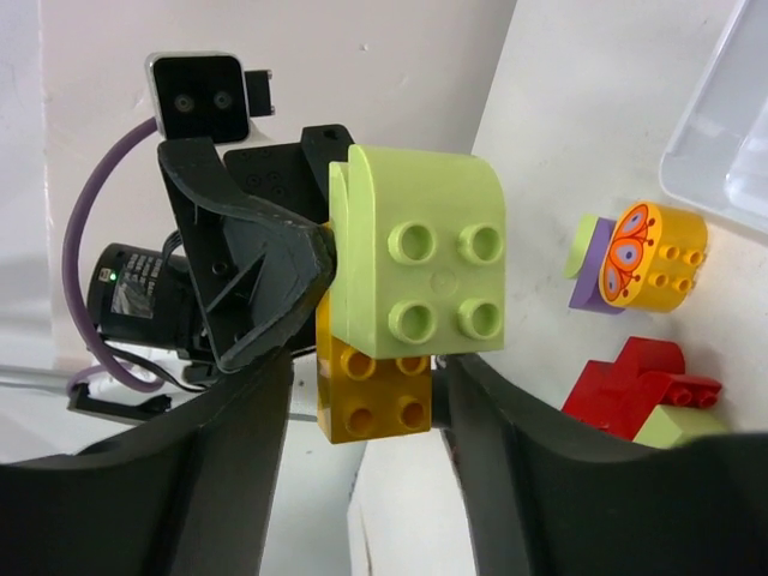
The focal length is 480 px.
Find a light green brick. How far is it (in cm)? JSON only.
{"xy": [670, 426], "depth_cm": 23.0}
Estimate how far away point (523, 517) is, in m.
0.070
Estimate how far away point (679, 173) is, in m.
0.242
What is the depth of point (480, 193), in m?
0.109
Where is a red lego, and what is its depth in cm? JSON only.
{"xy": [615, 396], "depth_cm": 26.8}
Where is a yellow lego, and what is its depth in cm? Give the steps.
Location: (654, 257)
Opposite edges: (641, 308), (666, 206)
Size in the image = √((666 − 641)² + (308 − 206)²) = 105 px
Physical size ≈ 5.8 cm
Distance from the camera = focal length × physical size ÷ size in the image = 480 × 5.8 ÷ 105 = 26.5 cm
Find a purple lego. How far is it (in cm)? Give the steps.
Location: (585, 299)
Opposite edges: (596, 226), (596, 311)
Size in the image = 311 − 226 = 85 px
Physical size ≈ 5.6 cm
Distance from the camera = focal length × physical size ÷ size in the image = 480 × 5.6 ÷ 85 = 31.6 cm
